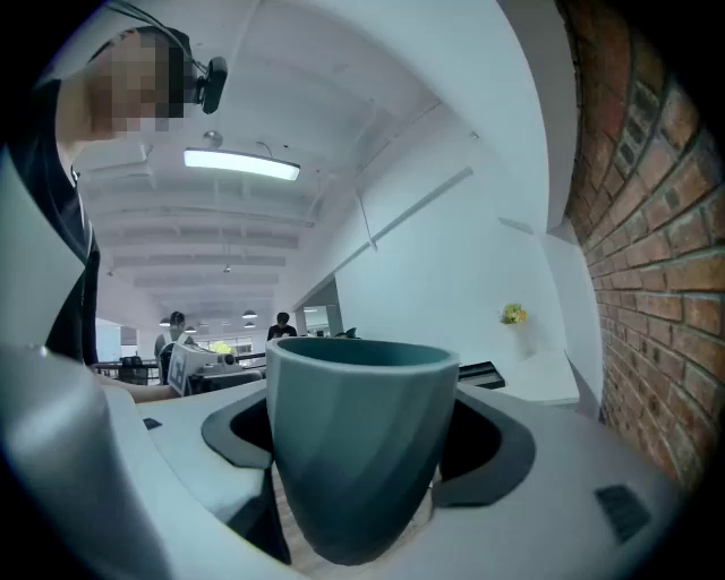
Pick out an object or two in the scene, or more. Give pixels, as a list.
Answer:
- cup (357, 453)

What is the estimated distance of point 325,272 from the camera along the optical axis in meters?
2.876

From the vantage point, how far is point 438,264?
4.397 feet

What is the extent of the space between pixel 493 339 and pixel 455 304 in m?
0.378

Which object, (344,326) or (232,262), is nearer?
(344,326)

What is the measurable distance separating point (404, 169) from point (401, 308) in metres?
1.418

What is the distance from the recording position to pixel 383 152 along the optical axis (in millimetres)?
1686

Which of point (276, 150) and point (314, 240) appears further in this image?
point (314, 240)

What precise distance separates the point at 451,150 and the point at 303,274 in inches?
140.42

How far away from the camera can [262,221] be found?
3027 mm

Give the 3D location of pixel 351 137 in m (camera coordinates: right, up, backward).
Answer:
(-0.136, 1.843, -1.642)

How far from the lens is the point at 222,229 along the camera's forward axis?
2919 mm

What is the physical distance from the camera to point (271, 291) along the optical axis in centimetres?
543.3

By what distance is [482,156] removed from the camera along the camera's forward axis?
2.748 feet

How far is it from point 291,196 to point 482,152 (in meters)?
2.864

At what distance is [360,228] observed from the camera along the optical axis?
2073 millimetres

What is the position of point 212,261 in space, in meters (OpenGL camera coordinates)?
(-3.833, 0.769, -3.494)

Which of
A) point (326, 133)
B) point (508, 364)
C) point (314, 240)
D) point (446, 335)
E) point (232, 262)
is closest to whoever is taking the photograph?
point (508, 364)
